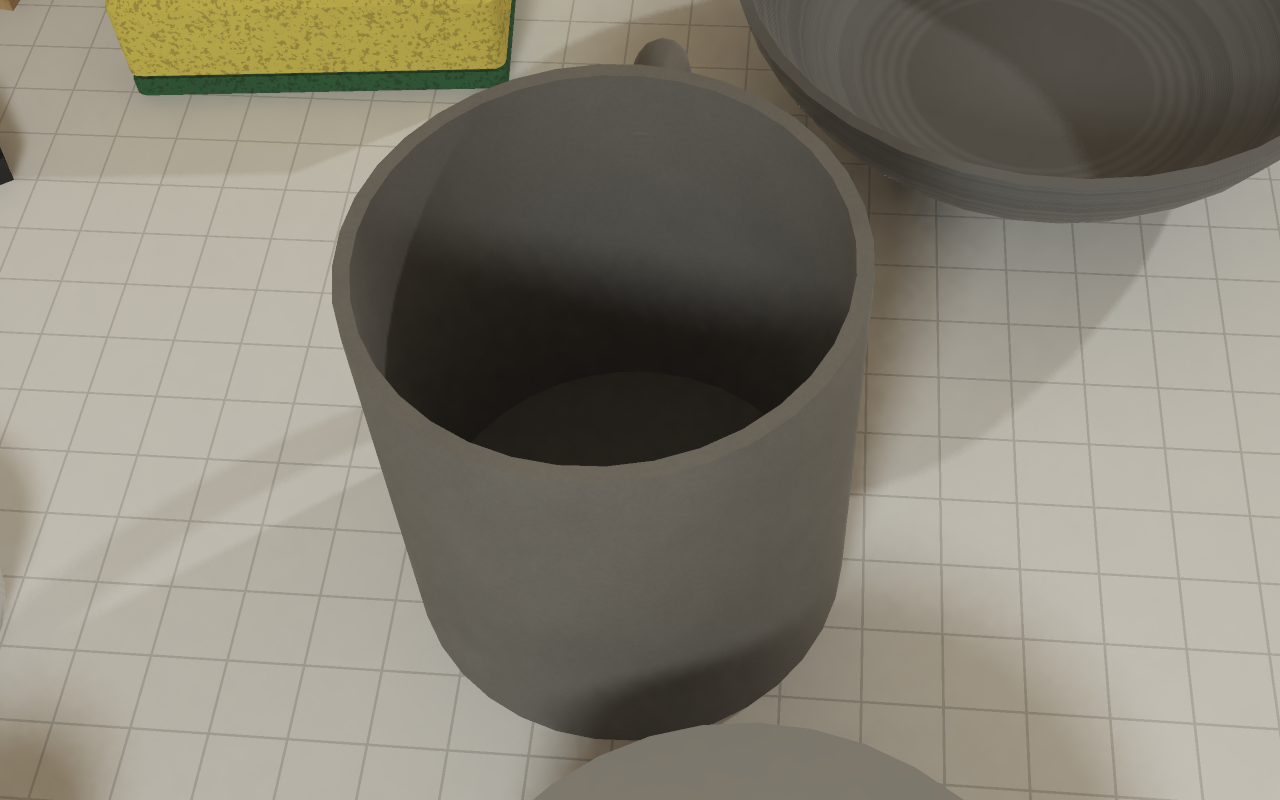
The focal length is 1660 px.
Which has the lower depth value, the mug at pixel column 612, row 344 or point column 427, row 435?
Point column 427, row 435
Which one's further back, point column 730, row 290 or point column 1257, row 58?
Point column 1257, row 58
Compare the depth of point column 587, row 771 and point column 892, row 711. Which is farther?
Point column 892, row 711
